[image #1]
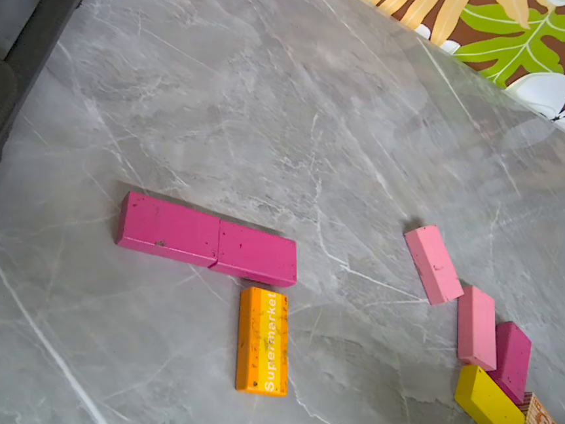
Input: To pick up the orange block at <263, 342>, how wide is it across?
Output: 32 mm.
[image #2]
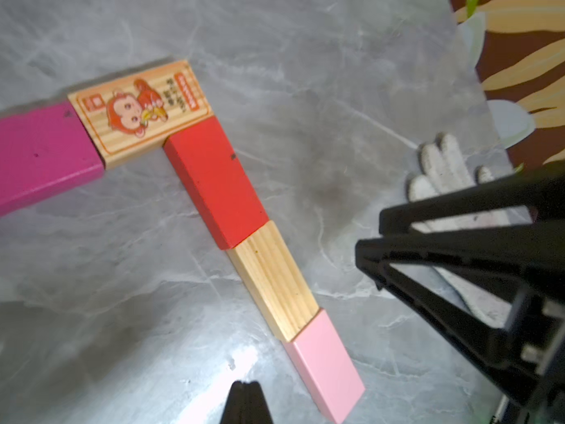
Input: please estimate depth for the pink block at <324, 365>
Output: 164 mm.
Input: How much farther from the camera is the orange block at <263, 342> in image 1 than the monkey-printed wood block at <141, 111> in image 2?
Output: 137 mm.
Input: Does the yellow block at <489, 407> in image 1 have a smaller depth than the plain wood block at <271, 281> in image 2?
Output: No.
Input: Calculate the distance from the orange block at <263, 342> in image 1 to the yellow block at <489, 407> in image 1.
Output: 209 mm.
